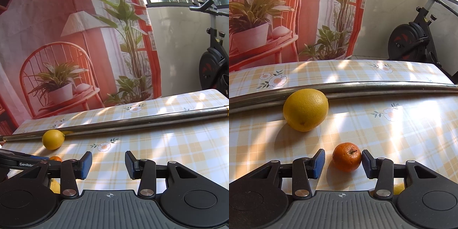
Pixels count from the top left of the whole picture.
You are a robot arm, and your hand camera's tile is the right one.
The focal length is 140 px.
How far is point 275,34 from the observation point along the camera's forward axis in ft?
1.379

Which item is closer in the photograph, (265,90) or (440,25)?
(265,90)

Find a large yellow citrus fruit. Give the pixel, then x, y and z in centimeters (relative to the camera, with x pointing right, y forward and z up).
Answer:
(305,109), at (-4.4, 15.8, 0.6)

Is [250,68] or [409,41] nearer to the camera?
[250,68]

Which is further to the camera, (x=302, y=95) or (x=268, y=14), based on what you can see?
(x=268, y=14)

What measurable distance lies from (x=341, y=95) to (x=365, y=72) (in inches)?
4.98

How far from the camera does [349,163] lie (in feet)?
0.471

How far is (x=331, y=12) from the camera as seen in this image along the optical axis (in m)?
0.555

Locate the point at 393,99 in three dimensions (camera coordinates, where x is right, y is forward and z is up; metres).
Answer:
(0.099, 0.265, 0.031)

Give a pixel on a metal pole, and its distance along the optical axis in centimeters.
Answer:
(373,87), 23.9 centimeters

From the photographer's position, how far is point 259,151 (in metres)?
0.156

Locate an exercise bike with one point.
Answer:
(419,42)

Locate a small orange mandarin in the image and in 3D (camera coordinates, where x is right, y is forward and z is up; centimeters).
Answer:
(346, 156), at (0.4, 14.6, -4.6)

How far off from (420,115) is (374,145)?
12.9 cm

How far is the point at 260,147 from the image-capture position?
0.523ft

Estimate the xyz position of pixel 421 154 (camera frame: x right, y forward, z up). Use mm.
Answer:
(126, 192, -64)

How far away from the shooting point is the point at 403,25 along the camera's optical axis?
3.188ft

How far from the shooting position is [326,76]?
28.0cm

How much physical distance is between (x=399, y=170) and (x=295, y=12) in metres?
0.609

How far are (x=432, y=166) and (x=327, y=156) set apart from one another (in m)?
0.167

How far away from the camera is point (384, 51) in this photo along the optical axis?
137.8cm
